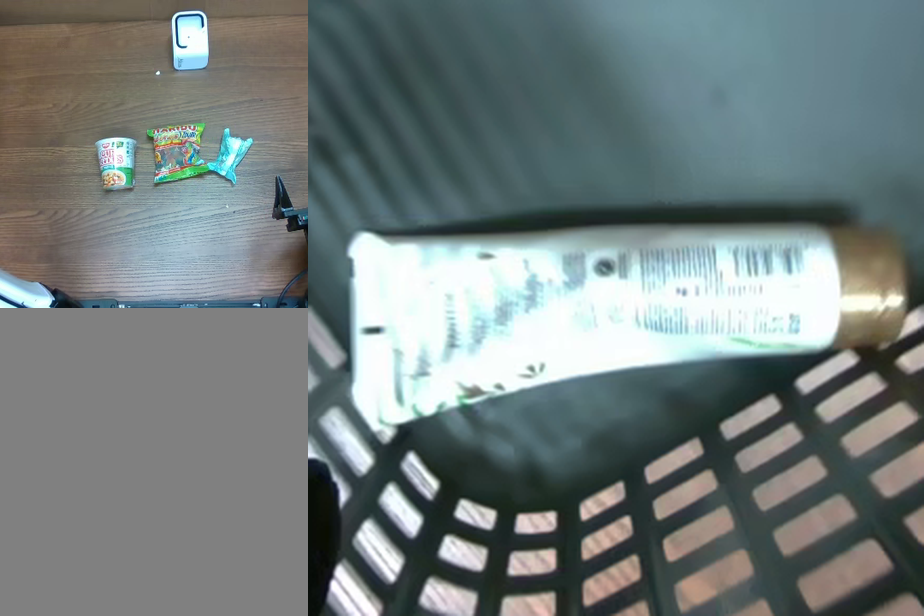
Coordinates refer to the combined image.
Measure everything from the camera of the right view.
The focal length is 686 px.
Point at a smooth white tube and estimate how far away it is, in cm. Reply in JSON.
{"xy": [609, 308], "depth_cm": 25.1}
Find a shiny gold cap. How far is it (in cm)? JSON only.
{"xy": [870, 284], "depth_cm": 25.1}
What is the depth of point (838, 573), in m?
0.196
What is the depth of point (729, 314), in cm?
25.0
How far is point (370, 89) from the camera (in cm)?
26.8
